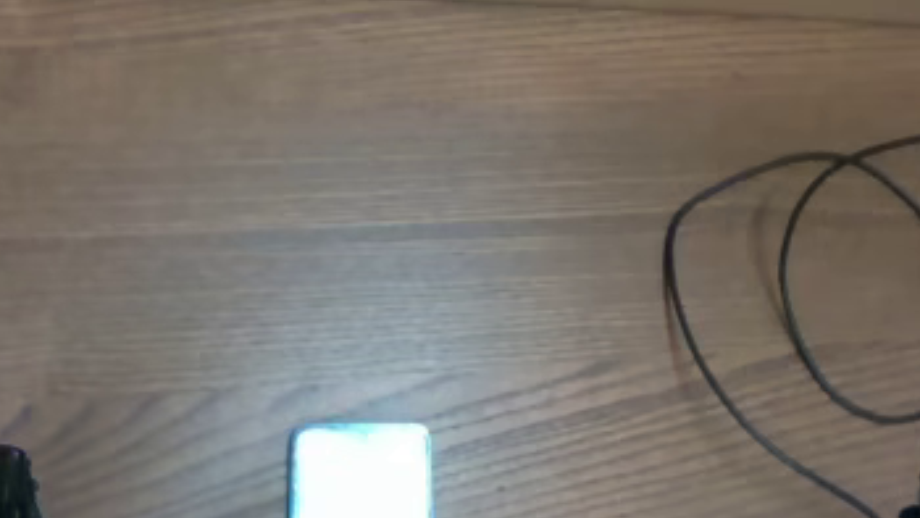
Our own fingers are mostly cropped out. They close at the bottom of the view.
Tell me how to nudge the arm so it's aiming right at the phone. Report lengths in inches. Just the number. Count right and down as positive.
[-2.0, 10.8]
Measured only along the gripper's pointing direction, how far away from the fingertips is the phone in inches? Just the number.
10.5
